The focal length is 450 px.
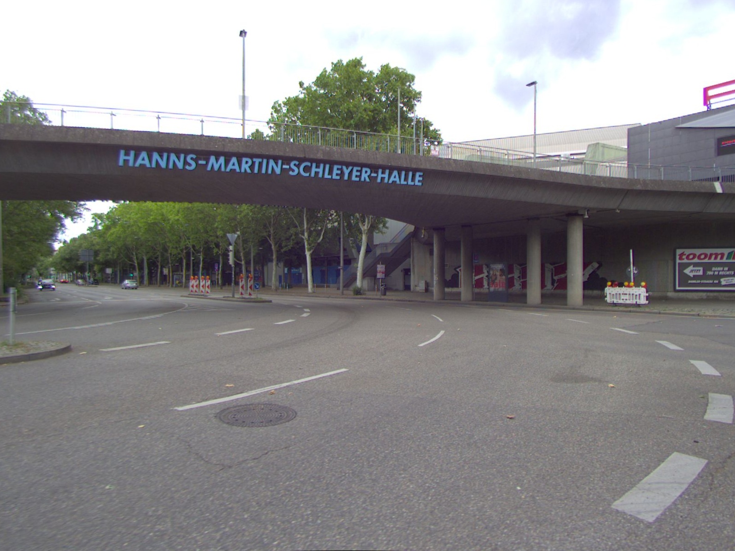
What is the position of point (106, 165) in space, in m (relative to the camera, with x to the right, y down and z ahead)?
(-9.86, -3.99, 16.73)

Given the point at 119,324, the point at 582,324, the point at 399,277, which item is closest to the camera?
the point at 119,324

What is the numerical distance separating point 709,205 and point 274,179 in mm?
24176

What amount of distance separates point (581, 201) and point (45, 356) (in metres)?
25.0

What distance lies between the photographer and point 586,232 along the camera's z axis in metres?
34.6

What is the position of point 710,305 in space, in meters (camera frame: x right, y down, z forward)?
(16.90, 1.44, 23.00)

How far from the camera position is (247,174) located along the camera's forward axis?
18725 mm

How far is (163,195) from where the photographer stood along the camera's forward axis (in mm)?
22481

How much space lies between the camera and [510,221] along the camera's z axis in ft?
107

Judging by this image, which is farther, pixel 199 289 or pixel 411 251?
pixel 411 251

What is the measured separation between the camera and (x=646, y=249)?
103 ft

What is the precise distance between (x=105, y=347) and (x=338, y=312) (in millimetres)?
9575

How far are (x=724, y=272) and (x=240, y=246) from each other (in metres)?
48.2

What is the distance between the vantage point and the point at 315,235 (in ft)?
156

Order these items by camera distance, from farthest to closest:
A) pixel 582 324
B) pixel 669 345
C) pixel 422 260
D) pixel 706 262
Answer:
pixel 422 260, pixel 706 262, pixel 582 324, pixel 669 345

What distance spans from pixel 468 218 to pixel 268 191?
1512cm

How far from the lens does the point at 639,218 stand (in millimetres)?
31377

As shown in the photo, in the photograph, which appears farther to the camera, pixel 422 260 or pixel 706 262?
pixel 422 260

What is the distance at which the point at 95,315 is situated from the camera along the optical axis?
15.4 m

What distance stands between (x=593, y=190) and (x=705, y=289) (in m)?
12.8

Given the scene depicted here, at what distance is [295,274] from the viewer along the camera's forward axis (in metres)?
74.2

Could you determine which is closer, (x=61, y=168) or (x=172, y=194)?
(x=61, y=168)

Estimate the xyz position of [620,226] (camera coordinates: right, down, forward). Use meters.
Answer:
(17.88, -3.33, 32.86)
